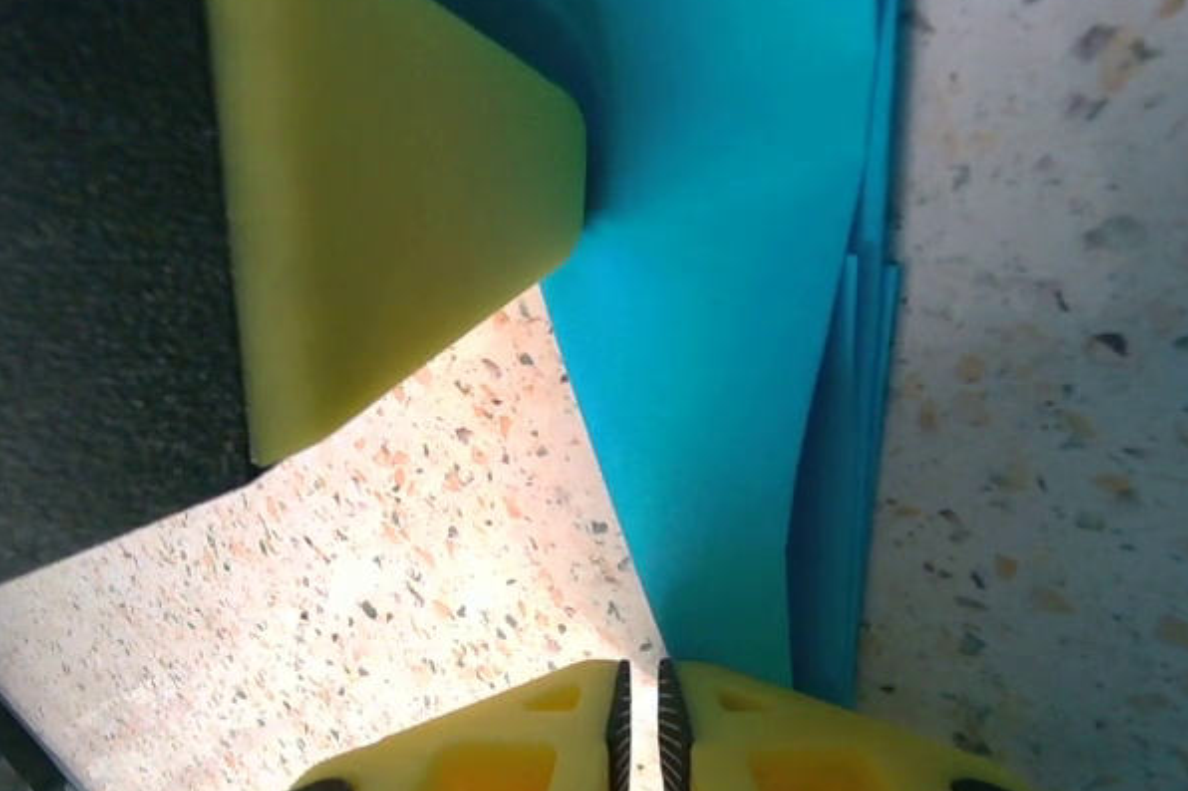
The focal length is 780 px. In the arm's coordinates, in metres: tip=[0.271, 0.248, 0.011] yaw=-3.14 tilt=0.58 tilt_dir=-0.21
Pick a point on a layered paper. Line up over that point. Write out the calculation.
Layered paper: pixel (734, 321)
Going straight down, the gripper lands at: (672, 672)
Gap right in the image ≈ 0.009 m
Gap up in the image ≈ 0.046 m
Image right, in the arm's axes = (cos(yaw), sin(yaw)) = (cos(-3.14), sin(-3.14)) = (-1.000, -0.002)
Image up, in the arm's axes = (-sin(yaw), cos(yaw)) = (0.002, -1.000)
Move = gap right × image right + gap up × image up = 0.009 × (-1.000, -0.002) + 0.046 × (0.002, -1.000) = (-0.009, -0.046) m
New position = tip + move = (0.271, 0.248) + (-0.009, -0.046) = (0.262, 0.202) m
Distance to move = √((-0.009)² + (-0.046)²) = 0.047 m
Already lined up (within 0.02 m)? 0.047 ≥ 0.02, so no
